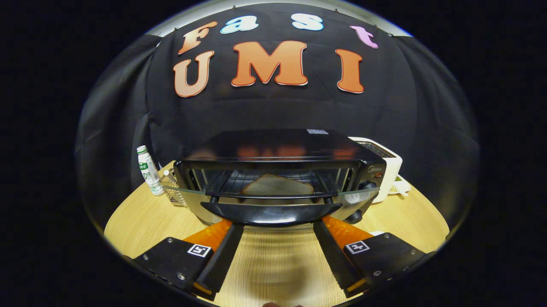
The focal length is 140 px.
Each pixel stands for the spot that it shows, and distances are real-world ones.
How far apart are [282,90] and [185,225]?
2.101 feet

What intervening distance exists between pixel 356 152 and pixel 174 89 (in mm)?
848

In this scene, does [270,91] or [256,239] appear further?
[270,91]

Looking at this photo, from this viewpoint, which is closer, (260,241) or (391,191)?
(260,241)

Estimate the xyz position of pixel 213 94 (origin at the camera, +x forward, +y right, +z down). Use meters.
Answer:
(0.531, -0.297, -0.345)

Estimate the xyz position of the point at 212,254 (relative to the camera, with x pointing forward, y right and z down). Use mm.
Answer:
(64, -44, 73)

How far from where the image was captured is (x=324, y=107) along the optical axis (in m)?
0.565

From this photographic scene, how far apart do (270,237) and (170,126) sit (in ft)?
2.596

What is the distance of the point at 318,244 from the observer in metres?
0.207

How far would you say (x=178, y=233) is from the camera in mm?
211

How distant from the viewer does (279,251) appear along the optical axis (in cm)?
19.9

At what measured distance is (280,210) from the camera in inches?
4.15

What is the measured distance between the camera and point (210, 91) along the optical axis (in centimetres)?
52.3

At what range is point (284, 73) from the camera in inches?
19.46

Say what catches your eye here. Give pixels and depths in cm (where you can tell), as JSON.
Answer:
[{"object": "white plate", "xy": [401, 186]}, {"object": "round wooden table", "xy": [136, 217]}, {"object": "white bottle", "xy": [149, 170]}, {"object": "black toaster oven", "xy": [282, 149], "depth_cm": 19.3}, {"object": "small wire basket", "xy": [173, 192]}, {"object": "white toaster", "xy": [390, 164], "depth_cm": 23.1}]

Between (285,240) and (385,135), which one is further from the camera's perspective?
(385,135)

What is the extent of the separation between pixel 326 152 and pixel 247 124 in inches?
19.47

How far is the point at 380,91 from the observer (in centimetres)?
50.4
